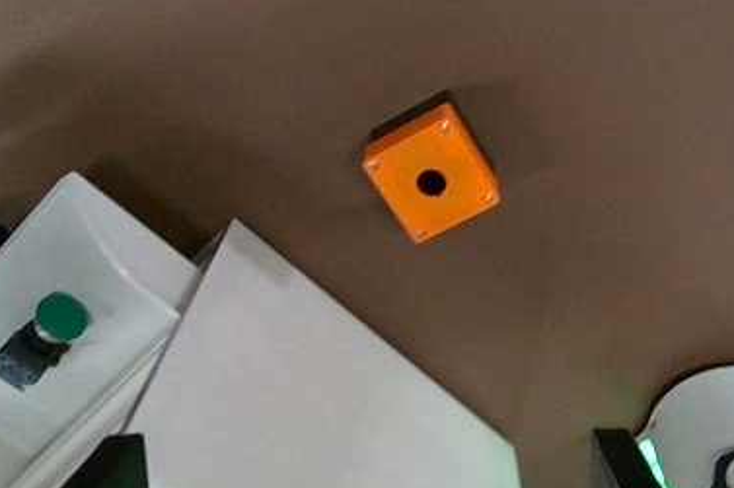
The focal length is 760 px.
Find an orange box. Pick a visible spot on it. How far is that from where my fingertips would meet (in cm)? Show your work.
Where the fingertips would meet: pixel (369, 444), depth: about 16.4 cm
Orange box: pixel (425, 162), depth: about 53.9 cm
Forward = object depth - fingertip depth = 53.9 - 16.4 = 37.5 cm
Right of the fingertips: about 1.5 cm
Down from the fingertips: about -6.5 cm
Distance = sqrt(forward^2 + right^2 + down^2) = sqrt(37.5^2 + 1.5^2 + (-6.5)^2) = 38.1 cm
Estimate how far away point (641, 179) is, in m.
0.603
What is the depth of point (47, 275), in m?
0.568
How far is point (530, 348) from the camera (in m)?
0.682
